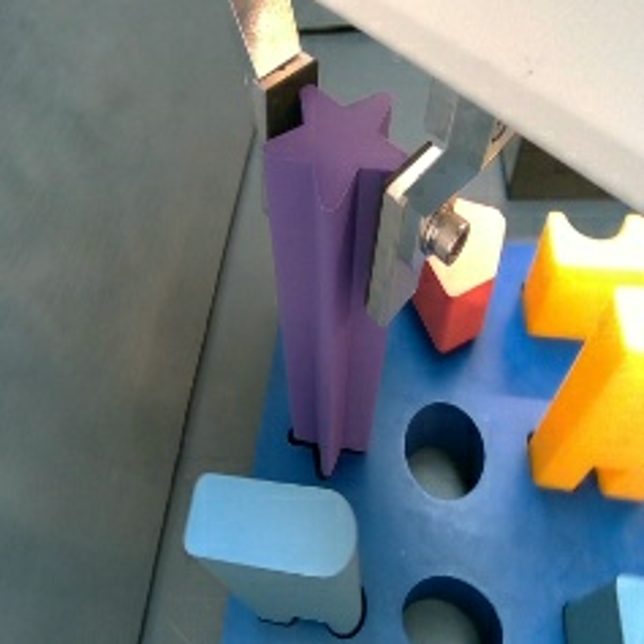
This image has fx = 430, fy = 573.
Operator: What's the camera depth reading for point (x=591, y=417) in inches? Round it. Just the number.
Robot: 7
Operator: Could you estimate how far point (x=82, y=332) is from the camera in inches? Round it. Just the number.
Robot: 11
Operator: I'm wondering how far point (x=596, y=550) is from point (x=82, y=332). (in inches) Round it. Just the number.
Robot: 12
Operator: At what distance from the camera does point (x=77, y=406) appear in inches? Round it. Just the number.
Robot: 10
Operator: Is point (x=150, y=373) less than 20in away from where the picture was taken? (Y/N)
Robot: Y
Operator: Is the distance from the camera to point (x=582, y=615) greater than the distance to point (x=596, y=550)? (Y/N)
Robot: N
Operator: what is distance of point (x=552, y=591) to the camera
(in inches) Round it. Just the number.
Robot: 8
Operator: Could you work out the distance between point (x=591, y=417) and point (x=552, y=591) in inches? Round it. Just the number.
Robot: 3
